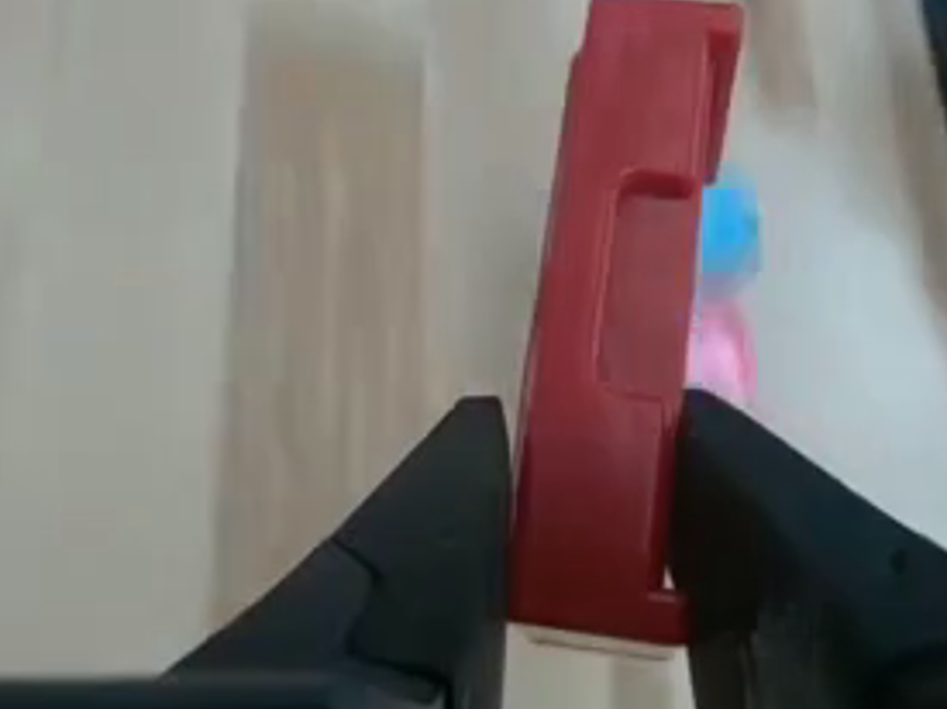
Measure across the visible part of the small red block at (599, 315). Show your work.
True size ≈ 1.3 cm
Edge pixels: (534, 310), (689, 324)
Size in pixels = sqrt((689 - 534)^2 + (324 - 310)^2) = 156 px
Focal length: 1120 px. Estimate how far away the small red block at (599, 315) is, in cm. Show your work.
Distance from the camera = focal length * true size / size in pixels = 1120 * 1.3 / 156 = 9.3 cm
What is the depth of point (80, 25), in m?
0.26
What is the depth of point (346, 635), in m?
0.06
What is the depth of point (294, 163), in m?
0.27
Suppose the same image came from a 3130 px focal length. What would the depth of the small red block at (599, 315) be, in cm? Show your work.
Distance from the camera = focal length * true size / size in pixels = 3130 * 1.3 / 156 = 26.1 cm
